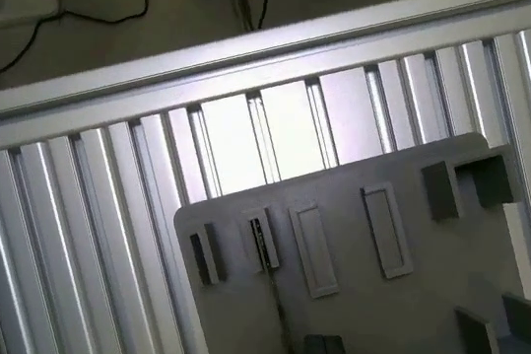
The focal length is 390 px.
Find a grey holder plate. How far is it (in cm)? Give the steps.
Pixel: (391, 258)
Opposite edges: (205, 336), (517, 274)
Apparent size = √((517 − 205)² + (336 − 274)²) = 318 px
True size ≈ 20.6 cm
Distance = focal length × true size ÷ apparent size = 390 × 20.6 ÷ 318 = 25.3 cm
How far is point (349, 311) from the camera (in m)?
0.247
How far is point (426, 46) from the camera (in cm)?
25.4
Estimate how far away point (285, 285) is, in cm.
24.7
